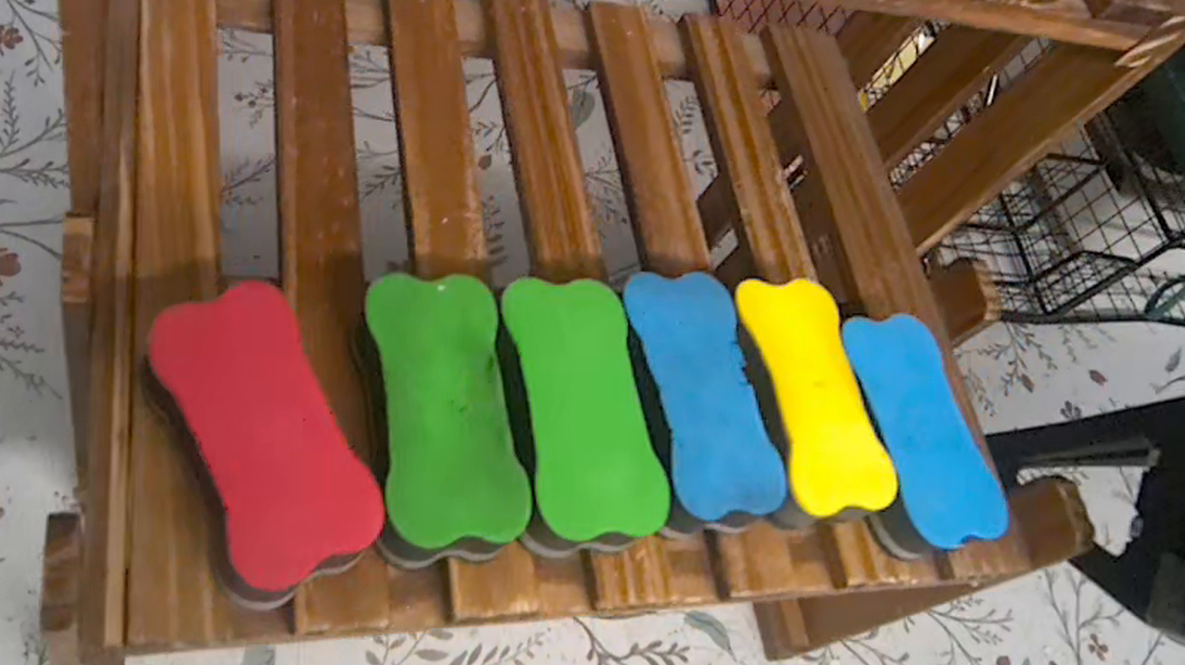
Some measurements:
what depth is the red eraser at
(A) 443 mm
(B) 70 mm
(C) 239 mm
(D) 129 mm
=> C
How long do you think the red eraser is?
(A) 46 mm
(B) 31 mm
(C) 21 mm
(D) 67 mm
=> D
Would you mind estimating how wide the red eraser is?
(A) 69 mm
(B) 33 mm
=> B
